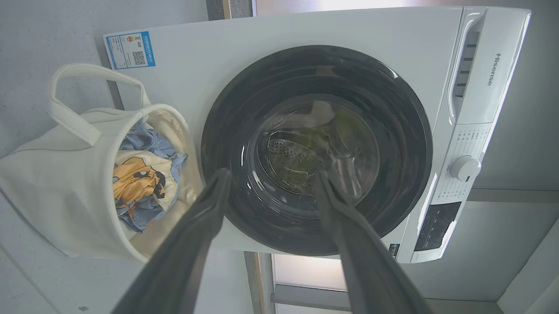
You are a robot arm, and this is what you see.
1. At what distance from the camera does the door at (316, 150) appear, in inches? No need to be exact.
21 inches
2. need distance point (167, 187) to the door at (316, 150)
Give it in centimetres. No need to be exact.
34 centimetres
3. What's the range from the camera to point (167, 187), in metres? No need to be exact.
0.43 metres
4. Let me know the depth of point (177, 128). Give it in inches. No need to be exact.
19 inches
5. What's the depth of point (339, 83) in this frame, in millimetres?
404 millimetres
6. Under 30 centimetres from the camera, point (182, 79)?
nope
